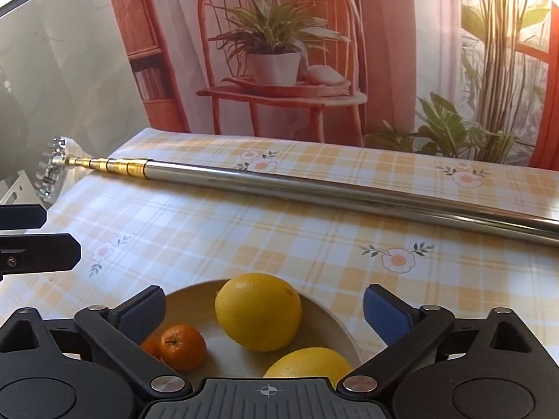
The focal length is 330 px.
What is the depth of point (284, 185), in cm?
35.4
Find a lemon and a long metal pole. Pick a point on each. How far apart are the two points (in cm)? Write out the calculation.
Lemon: pixel (259, 307), depth ≈ 20.2 cm
Long metal pole: pixel (466, 216), depth ≈ 27.1 cm
Offset in the image plane ≈ 20.4 cm
Depth offset = 27.1 − 20.2 = 6.9 cm
Distance = √(offset in the image plane² + depth offset²) = √(20.4² + 6.9²) = 21.5 cm
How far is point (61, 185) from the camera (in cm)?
60.0
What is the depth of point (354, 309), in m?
0.248
